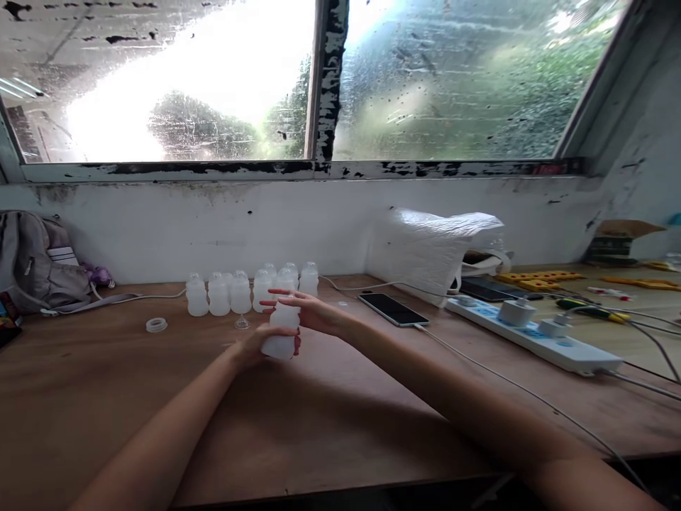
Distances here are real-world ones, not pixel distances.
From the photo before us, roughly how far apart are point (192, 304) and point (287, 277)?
0.247 metres

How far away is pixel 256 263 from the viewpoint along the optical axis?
72.5 centimetres

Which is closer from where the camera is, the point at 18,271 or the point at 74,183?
the point at 18,271

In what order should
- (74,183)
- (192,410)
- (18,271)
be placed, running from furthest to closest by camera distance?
(74,183) > (18,271) > (192,410)

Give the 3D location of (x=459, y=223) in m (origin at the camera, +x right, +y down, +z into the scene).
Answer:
(0.243, -0.096, 0.668)

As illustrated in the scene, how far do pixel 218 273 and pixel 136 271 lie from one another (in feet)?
1.326

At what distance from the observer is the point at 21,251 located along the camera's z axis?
0.311 meters

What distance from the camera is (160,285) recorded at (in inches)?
22.56

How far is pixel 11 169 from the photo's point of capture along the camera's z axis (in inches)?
12.66

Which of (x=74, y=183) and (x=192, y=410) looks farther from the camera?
(x=74, y=183)

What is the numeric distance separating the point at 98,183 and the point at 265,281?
1.954ft

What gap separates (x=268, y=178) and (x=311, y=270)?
397mm

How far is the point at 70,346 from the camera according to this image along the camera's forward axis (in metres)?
0.265

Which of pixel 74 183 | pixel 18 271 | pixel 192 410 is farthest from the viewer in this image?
pixel 74 183

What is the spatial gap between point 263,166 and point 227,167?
0.110 meters

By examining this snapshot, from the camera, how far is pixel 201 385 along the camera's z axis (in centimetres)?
23.9

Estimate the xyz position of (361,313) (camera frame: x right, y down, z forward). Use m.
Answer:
(0.043, 0.182, 0.596)

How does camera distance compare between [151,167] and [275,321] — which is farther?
[151,167]

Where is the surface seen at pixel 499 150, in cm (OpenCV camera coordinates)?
(48.9, -47.1, 105.7)

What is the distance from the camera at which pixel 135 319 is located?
38.7 cm

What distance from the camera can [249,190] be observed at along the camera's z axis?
0.616 meters

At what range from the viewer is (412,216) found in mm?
787

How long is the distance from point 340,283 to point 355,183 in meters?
0.412
